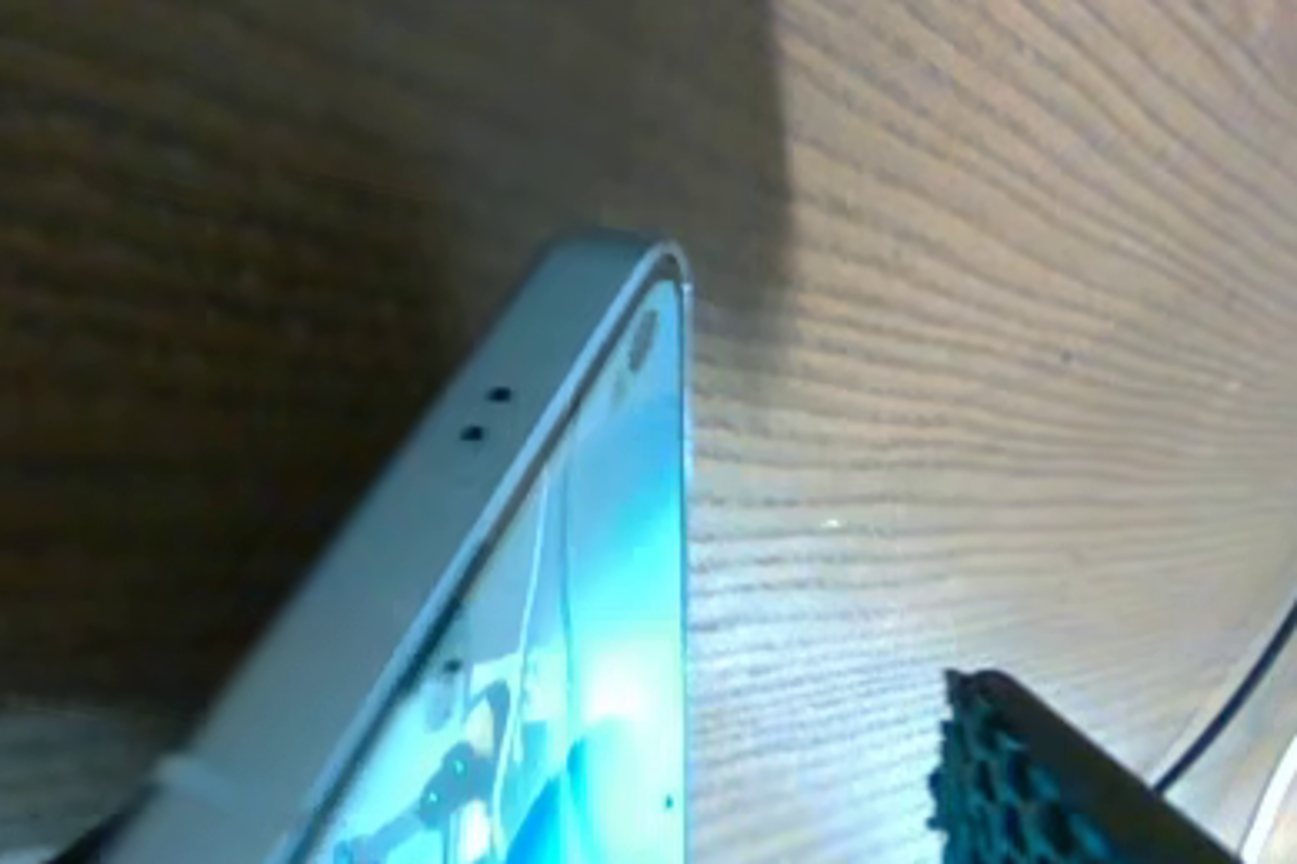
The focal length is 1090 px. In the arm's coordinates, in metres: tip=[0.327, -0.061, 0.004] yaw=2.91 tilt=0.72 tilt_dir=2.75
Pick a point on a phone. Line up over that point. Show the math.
Phone: at (535, 715)
Spot straight below the gripper: (631, 732)
Error right in the picture ≈ -0.014 m
Error up in the picture ≈ 0.019 m
Picture right, in the arm's axes = (cos(yaw), sin(yaw)) = (cos(2.91), sin(2.91)) = (-0.973, 0.230)
Picture up, in the arm's axes = (-sin(yaw), cos(yaw)) = (-0.230, -0.973)
Move = error right · picture right + error up · picture up = -0.014 · (-0.973, 0.230) + 0.019 · (-0.230, -0.973) = (0.009, -0.022) m
Goal = tip + move = (0.327, -0.061) + (0.009, -0.022) = (0.336, -0.083) m
Length of the move = √(0.009² + (-0.022)²) = 0.024 m
Lined up already (within 0.02 m)? 0.024 ≥ 0.02, so no
